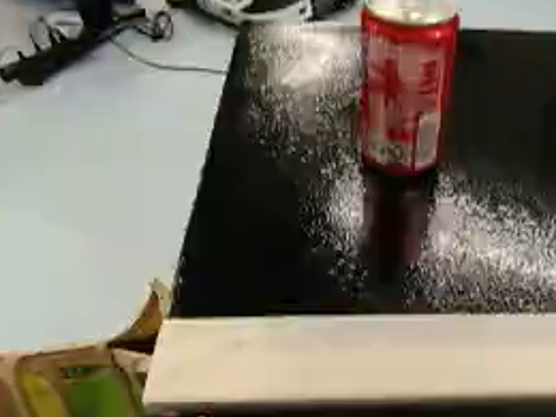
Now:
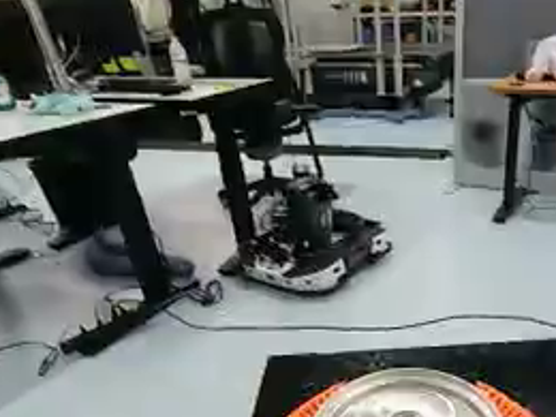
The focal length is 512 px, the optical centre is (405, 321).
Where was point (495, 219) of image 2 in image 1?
out of view
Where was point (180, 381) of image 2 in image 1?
[137, 120]
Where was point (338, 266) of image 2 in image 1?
[304, 6]
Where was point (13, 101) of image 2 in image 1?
out of view
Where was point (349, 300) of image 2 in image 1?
hidden
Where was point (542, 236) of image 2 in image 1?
out of view
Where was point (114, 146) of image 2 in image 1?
out of view
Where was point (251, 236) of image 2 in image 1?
out of view
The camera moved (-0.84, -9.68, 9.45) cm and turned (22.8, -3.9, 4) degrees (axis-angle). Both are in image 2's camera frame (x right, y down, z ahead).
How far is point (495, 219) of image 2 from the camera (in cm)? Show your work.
Match in image 1: out of view, so can't triangulate
Estimated depth ≈ 283.7 cm
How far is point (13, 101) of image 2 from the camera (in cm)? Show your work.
Match in image 1: out of view, so can't triangulate
Estimated depth ≈ 172.9 cm
